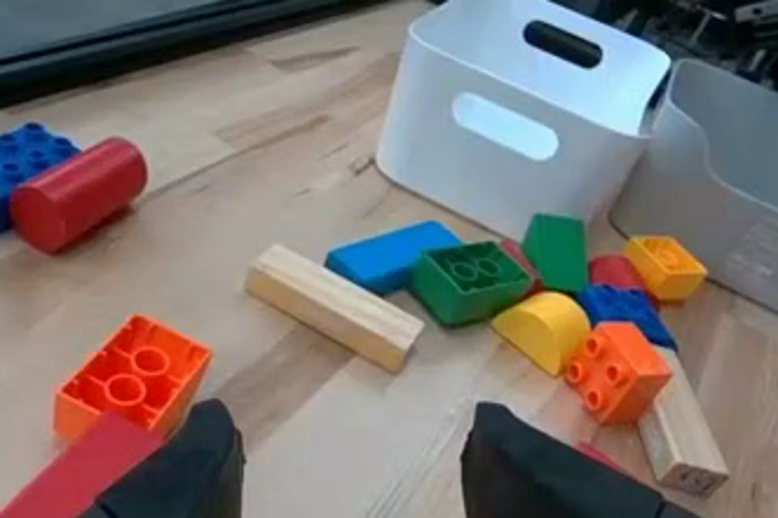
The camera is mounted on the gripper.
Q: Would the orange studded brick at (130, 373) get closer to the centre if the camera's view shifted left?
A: yes
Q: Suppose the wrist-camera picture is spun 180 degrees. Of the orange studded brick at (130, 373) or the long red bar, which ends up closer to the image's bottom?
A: the orange studded brick
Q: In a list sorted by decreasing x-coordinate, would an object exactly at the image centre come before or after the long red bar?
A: before
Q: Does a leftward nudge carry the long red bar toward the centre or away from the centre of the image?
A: away from the centre
